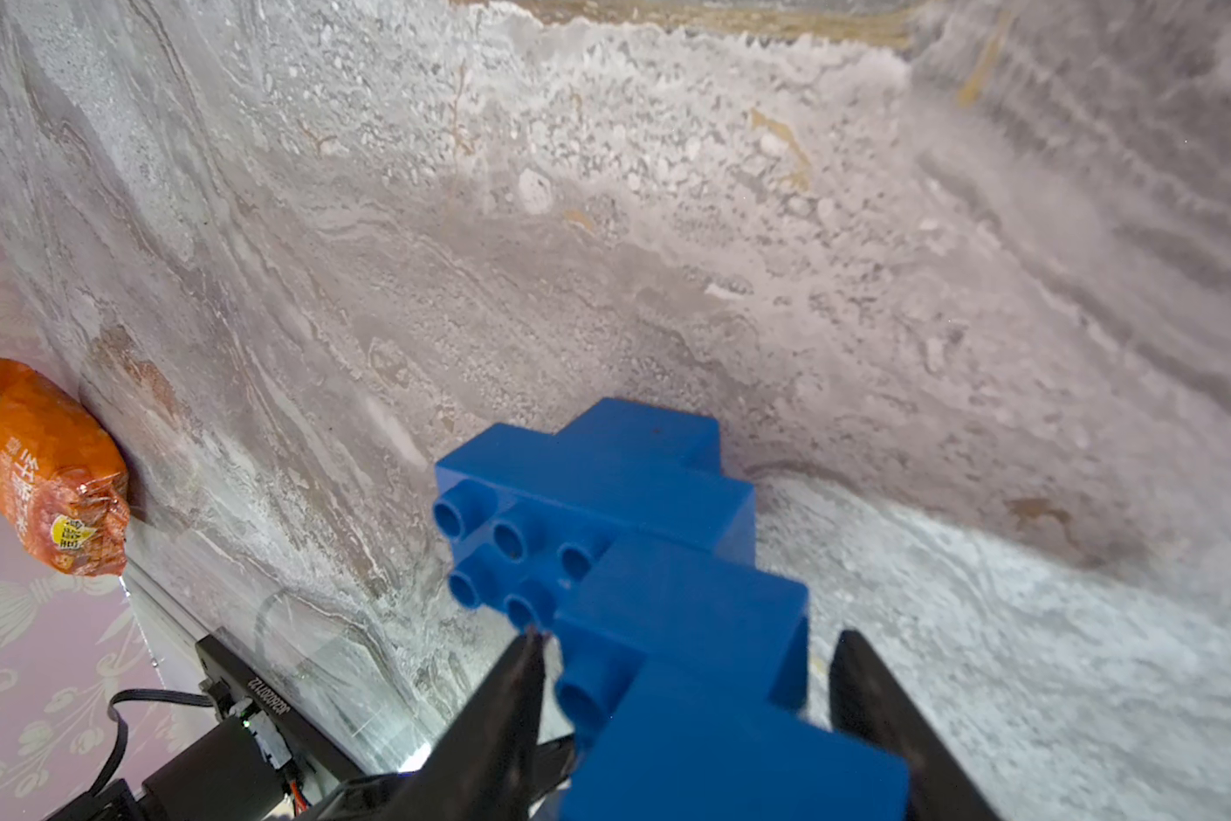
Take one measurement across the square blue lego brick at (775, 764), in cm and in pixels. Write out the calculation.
Physical size ≈ 3.6 cm
Edges: (582, 764), (904, 764)
Apparent size = 904 − 582 = 322 px
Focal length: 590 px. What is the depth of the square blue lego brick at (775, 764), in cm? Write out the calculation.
Depth = focal length × physical size ÷ apparent size = 590 × 3.6 ÷ 322 = 6.6 cm
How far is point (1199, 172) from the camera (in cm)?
7.8
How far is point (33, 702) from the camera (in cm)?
52.7
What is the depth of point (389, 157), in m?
0.17
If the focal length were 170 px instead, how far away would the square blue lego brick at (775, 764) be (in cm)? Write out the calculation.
Depth = focal length × physical size ÷ apparent size = 170 × 3.6 ÷ 322 = 1.9 cm
